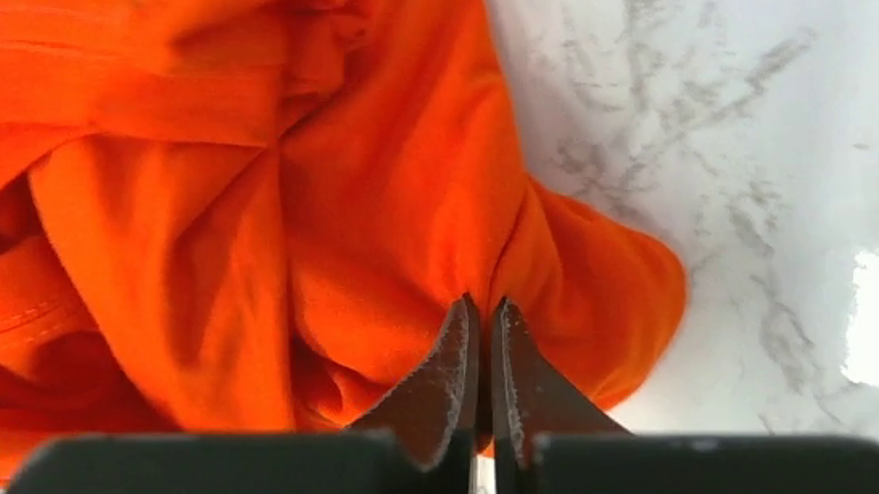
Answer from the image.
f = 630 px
The off-center distance of the orange cloth at (253, 168) from the gripper centerline is 6 centimeters to the left.
Looking through the camera, the orange cloth at (253, 168) is about 17 centimeters away.
